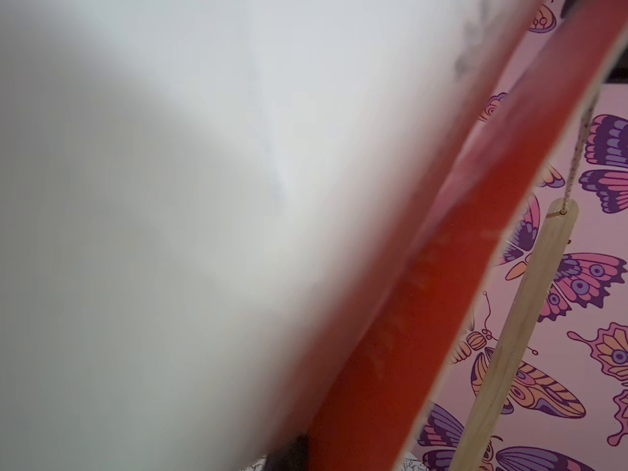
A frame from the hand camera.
farther item, point (553, 338) vs point (337, 403):
Point (553, 338)
point (585, 330) z distance from camera:
0.562 m
nearer to lens (point (419, 448) / point (599, 351)):
Point (599, 351)
